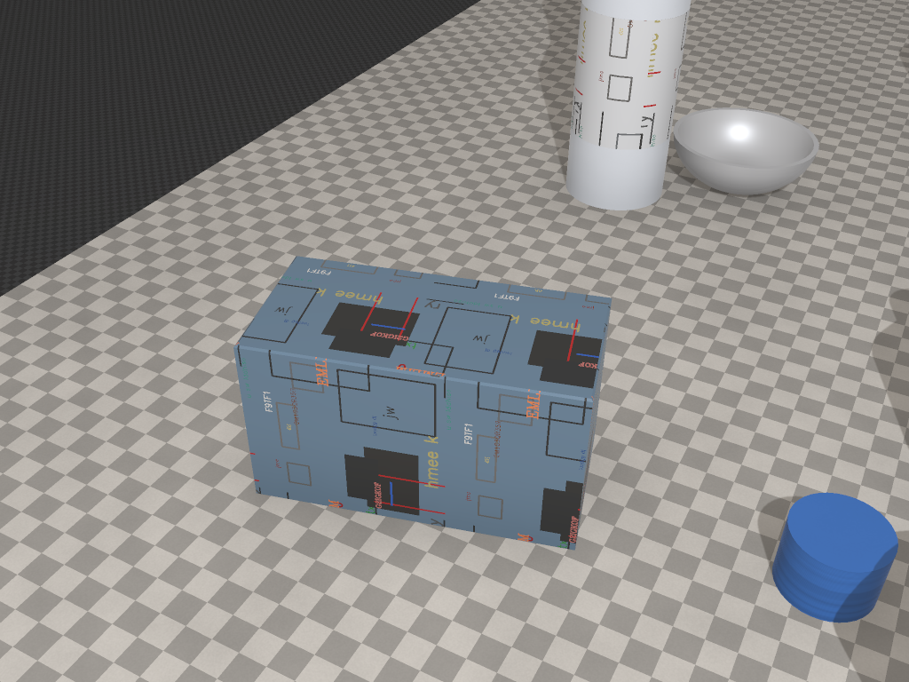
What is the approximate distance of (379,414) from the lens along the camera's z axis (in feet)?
1.18

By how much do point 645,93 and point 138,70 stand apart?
6.895ft

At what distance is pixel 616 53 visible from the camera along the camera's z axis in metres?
0.54

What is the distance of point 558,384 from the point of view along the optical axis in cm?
33.8

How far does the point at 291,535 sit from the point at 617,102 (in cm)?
31.2

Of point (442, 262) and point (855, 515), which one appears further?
point (442, 262)

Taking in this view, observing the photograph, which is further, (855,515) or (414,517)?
(414,517)

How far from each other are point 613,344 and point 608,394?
0.128ft

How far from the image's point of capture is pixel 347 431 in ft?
1.20

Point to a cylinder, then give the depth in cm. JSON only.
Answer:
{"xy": [833, 557], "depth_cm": 34.1}

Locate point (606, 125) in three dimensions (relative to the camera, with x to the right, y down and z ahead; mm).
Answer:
(87, -124, 563)

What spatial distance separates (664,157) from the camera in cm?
58.7

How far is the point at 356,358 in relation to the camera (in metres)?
0.35

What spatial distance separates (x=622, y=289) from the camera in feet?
1.72

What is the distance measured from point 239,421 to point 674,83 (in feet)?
1.02

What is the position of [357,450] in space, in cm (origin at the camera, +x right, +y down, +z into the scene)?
(-3.7, 4.2, 37.2)

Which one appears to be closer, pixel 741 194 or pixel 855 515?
pixel 855 515

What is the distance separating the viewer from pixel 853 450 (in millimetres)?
424
